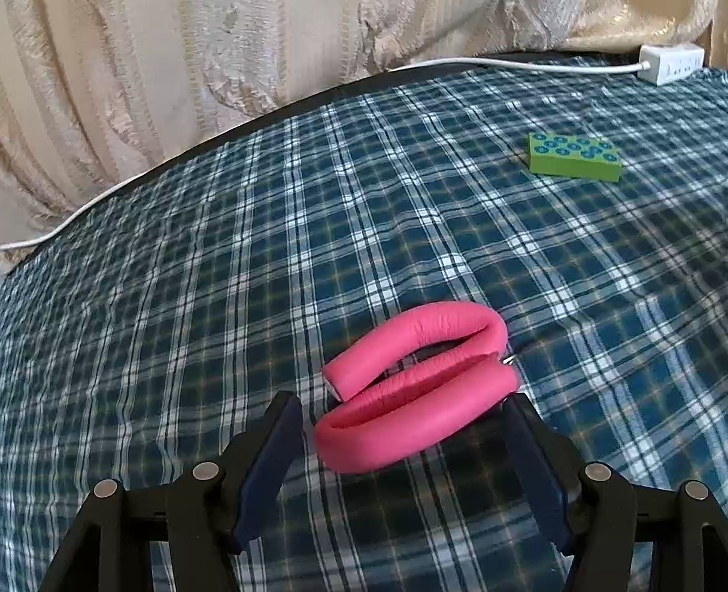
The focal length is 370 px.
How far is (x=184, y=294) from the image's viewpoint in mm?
210

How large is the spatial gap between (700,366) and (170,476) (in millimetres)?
238

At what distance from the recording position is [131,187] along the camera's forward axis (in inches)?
14.07

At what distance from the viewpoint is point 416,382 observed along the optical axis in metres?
0.12

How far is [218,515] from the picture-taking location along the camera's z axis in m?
0.06

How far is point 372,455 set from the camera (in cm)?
10.6

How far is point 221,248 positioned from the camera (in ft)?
0.75

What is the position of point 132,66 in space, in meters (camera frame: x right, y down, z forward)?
(-0.246, -0.234, 0.269)

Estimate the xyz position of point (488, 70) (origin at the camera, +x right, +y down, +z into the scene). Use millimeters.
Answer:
(127, -244, 326)

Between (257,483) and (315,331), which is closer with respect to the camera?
(257,483)

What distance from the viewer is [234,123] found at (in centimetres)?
37.1

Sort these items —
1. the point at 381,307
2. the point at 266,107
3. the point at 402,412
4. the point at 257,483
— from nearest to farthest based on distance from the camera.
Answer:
the point at 257,483 → the point at 402,412 → the point at 381,307 → the point at 266,107

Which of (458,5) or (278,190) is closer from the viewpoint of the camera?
(278,190)

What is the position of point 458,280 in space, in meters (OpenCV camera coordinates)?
(0.043, -0.007, 0.165)

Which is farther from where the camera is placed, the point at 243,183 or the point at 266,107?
the point at 266,107

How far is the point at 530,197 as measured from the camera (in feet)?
0.62

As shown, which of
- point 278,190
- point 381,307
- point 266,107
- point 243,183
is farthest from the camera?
point 266,107

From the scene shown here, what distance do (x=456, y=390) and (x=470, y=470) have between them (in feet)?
0.10

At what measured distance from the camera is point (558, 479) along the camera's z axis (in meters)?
0.07

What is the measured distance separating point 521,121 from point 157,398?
0.31 m

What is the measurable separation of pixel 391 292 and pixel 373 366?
0.05m

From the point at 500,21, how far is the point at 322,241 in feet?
1.06

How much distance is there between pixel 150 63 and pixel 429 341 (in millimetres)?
381
